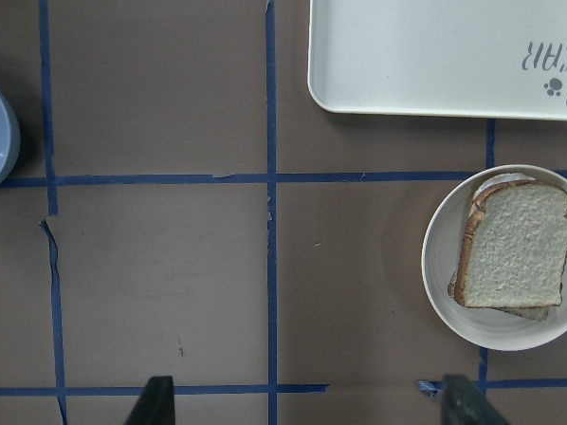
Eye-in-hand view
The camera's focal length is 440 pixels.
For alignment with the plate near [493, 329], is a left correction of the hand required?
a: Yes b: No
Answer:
b: No
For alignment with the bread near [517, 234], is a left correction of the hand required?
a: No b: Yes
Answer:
a: No
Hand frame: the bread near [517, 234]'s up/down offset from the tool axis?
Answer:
Up by 2.0cm.
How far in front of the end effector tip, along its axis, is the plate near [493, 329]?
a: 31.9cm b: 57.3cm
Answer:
a: 31.9cm
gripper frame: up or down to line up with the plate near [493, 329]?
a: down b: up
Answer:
a: down
